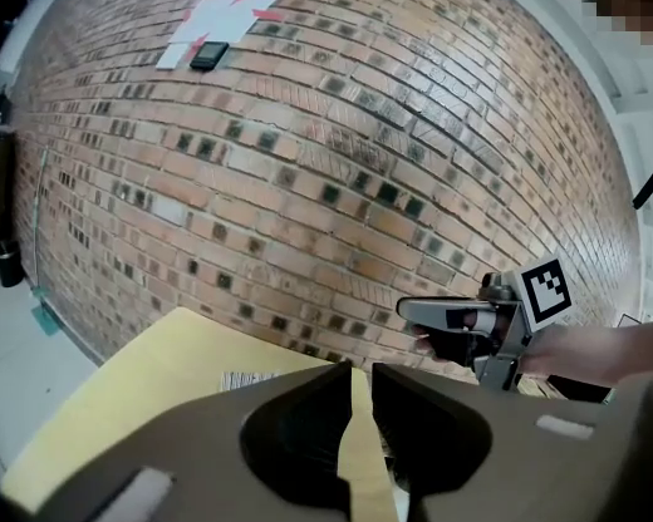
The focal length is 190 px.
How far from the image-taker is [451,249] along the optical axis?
446 mm

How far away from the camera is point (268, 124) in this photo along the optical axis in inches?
15.43

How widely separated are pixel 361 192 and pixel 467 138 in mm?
335

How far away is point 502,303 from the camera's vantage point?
13.2cm

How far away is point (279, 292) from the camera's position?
491mm

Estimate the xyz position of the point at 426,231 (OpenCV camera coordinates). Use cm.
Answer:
(25.2, -7.9, 43.8)

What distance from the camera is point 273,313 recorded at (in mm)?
505

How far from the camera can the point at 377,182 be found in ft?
1.363

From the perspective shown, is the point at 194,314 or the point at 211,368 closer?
the point at 211,368

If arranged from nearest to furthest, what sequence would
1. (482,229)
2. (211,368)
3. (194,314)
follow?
(211,368) → (482,229) → (194,314)

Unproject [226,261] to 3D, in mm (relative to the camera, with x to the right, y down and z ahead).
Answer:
(-258, -1, 475)

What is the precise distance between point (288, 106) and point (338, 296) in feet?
1.582

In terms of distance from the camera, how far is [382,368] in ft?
0.295

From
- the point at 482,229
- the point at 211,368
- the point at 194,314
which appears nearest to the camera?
the point at 211,368

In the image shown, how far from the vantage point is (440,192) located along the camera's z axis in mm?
412

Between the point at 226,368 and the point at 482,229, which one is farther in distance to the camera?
the point at 482,229

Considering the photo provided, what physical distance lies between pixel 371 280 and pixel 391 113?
418 millimetres

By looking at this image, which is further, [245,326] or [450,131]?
[245,326]

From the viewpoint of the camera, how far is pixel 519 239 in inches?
16.71

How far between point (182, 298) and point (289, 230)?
1.278 feet

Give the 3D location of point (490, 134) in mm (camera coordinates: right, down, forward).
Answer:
(438, -372, 359)

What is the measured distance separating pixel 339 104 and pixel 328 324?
555 millimetres

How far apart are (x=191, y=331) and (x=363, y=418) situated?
49.2 cm
